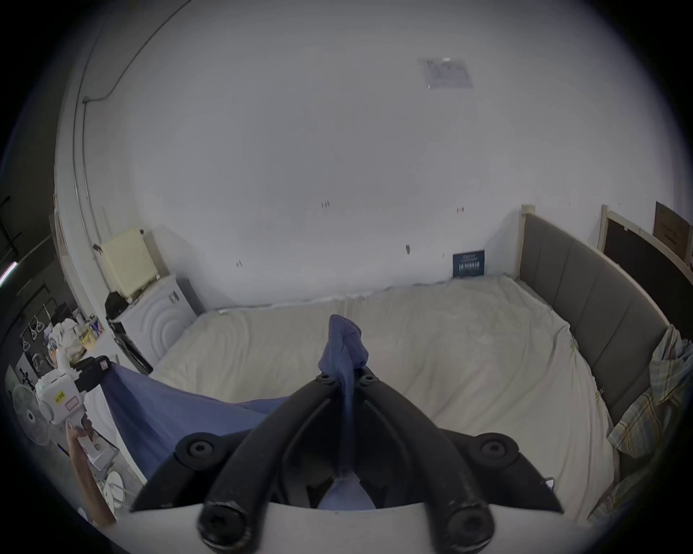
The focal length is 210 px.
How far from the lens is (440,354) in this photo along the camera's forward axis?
1.836ft

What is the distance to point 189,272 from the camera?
129.0 centimetres

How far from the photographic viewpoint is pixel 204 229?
1.07 m

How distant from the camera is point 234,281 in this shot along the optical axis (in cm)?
123.2

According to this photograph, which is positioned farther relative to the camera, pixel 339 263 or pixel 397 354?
pixel 339 263

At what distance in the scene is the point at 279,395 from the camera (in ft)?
1.87

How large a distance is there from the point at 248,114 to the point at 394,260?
1.03 meters

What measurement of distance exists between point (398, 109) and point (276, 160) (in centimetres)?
59.0

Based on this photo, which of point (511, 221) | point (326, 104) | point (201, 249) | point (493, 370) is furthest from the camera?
point (201, 249)

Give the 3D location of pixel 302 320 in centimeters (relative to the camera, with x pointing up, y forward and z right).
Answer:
(-19.5, 88.9, -19.5)

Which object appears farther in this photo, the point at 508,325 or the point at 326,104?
the point at 326,104

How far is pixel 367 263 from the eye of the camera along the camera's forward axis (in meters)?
1.03

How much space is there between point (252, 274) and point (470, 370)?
3.920 feet

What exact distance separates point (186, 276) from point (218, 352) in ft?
3.03

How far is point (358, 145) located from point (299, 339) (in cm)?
84.3

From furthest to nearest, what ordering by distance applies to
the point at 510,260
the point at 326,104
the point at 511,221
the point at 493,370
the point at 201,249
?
the point at 201,249
the point at 510,260
the point at 511,221
the point at 326,104
the point at 493,370

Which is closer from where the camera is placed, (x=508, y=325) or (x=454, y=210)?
(x=508, y=325)

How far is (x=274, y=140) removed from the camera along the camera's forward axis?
0.77m

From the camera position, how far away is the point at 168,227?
110.9 centimetres

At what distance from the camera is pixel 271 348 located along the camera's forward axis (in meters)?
0.77

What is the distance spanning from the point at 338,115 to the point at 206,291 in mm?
1476

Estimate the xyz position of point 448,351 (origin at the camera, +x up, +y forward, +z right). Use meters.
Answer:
(-0.229, 0.555, 0.313)

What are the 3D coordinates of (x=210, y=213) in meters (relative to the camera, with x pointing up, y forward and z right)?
(0.377, 1.010, -0.806)
